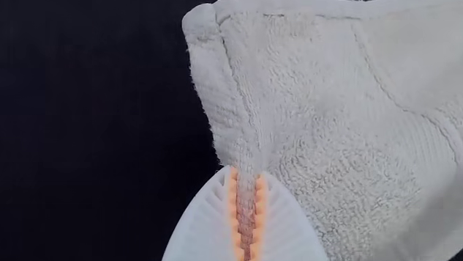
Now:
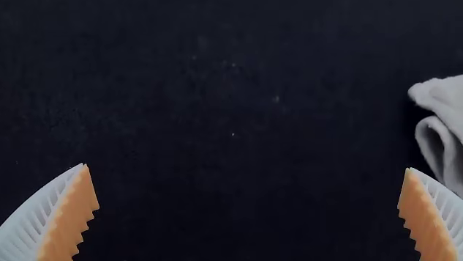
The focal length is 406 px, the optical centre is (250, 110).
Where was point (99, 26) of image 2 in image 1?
[36, 35]
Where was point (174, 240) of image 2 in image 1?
out of view
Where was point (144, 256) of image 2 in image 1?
out of view
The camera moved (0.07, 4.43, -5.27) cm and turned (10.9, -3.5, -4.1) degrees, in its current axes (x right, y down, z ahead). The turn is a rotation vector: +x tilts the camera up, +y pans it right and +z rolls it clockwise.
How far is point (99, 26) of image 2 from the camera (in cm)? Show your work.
Match in image 1: (36, 35)
Lens distortion: too large to triangulate
Depth ≈ 24.6 cm
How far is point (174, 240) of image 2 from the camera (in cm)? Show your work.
Match in image 1: out of view, so can't triangulate
Depth ≈ 19.3 cm
